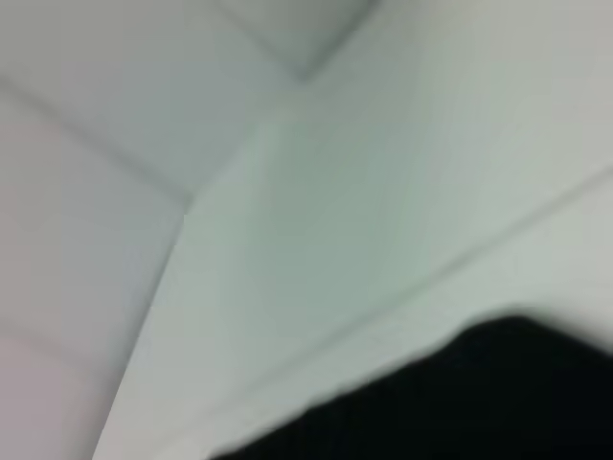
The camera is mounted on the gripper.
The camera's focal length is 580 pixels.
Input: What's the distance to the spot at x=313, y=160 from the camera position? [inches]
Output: Close to 30.8 in.
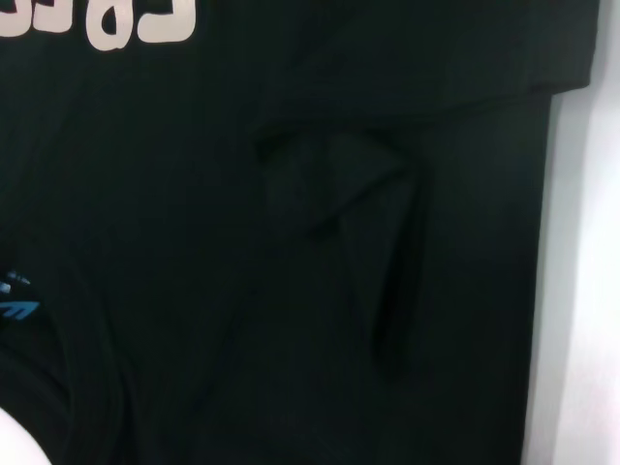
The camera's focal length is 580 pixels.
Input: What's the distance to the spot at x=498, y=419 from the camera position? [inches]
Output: Close to 7.9 in.
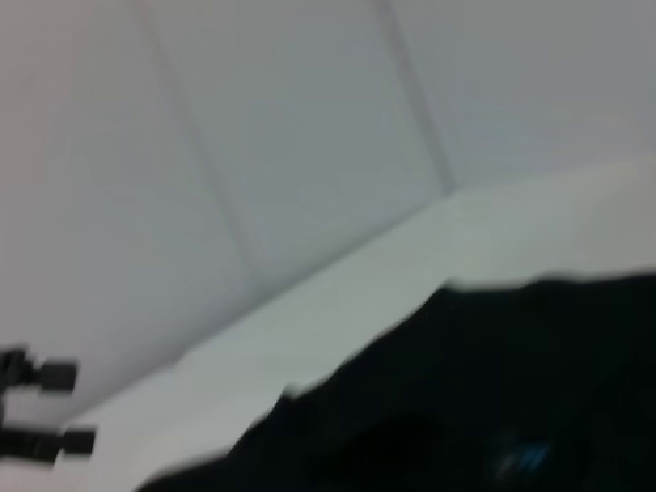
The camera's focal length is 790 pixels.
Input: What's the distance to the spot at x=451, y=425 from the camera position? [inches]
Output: Close to 18.6 in.
